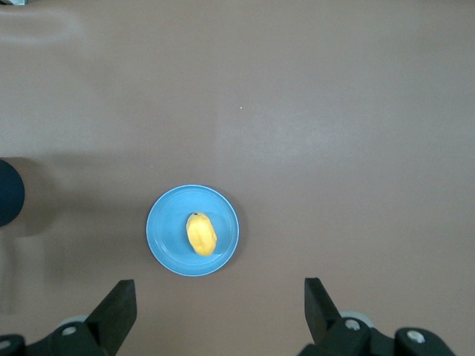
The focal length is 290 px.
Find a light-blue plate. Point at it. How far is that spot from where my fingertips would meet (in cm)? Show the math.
Where the fingertips would meet: pixel (220, 283), depth ≈ 16.4 cm
Light-blue plate: pixel (167, 237), depth ≈ 62.5 cm
Forward = object depth - fingertip depth = 62.5 - 16.4 = 46.1 cm
Right of the fingertips ≈ -14.6 cm
Down from the fingertips ≈ 6.8 cm
Total distance = √(forward² + right² + down²) = √(46.1² + (-14.6)² + 6.8²) = 48.8 cm
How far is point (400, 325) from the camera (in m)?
0.633
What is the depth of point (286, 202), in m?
0.623
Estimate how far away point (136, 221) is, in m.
0.629
